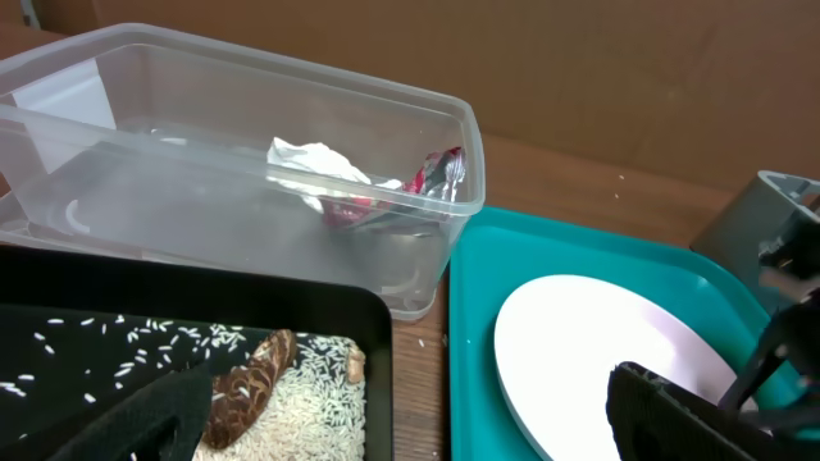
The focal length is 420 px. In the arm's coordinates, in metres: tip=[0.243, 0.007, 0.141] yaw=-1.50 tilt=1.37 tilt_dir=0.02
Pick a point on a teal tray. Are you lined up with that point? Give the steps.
Teal tray: pixel (513, 243)
Where the gripper would land if lowered straight down: below the picture
Offset right in the picture ≈ 0.136 m
Offset up in the picture ≈ 0.258 m
Picture right, in the arm's axes = (cos(yaw), sin(yaw)) = (cos(-1.50), sin(-1.50)) = (0.071, -0.997)
Picture up, in the arm's axes = (-sin(yaw), cos(yaw)) = (0.997, 0.071)
Move = offset right × picture right + offset up × picture up = 0.136 × (0.071, -0.997) + 0.258 × (0.997, 0.071) = (0.267, -0.117) m
New position = tip + move = (0.243, 0.007) + (0.267, -0.117) = (0.510, -0.110) m
Distance to move = √(0.267² + (-0.117)²) = 0.292 m
Lined up (within 0.02 m)? 0.292 ≥ 0.02, so no
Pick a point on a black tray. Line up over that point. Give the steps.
Black tray: pixel (155, 334)
Where the gripper would land if lowered straight down: below the picture
Offset right in the picture ≈ -0.123 m
Offset up in the picture ≈ 0.105 m
Picture right, in the arm's axes = (cos(yaw), sin(yaw)) = (cos(-1.50), sin(-1.50)) = (0.071, -0.997)
Picture up, in the arm's axes = (-sin(yaw), cos(yaw)) = (0.997, 0.071)
Move = offset right × picture right + offset up × picture up = -0.123 × (0.071, -0.997) + 0.105 × (0.997, 0.071) = (0.096, 0.130) m
New position = tip + move = (0.243, 0.007) + (0.096, 0.130) = (0.339, 0.137) m
Distance to move = √(0.096² + 0.130²) = 0.162 m
Already lined up (within 0.02 m)? 0.162 ≥ 0.02, so no
